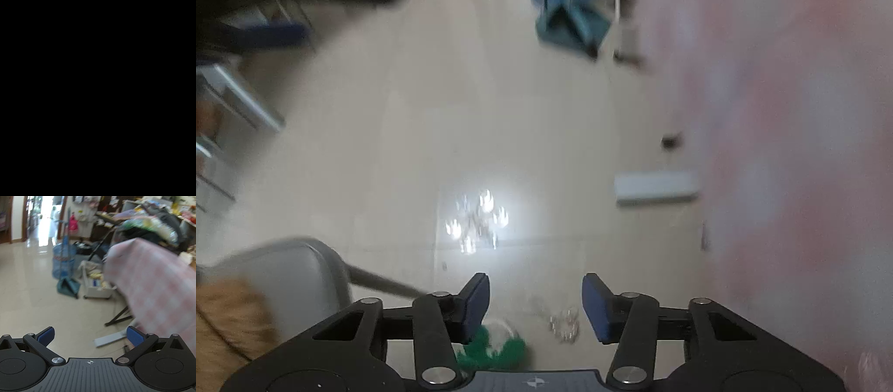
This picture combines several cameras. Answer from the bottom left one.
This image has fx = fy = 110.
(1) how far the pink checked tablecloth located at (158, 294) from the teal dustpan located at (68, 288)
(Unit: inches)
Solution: 34.7 in.
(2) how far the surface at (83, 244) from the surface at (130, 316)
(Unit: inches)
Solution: 41.1 in.
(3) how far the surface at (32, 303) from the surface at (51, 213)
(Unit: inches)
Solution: 92.3 in.
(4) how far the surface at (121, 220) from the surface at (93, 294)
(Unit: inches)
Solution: 26.1 in.
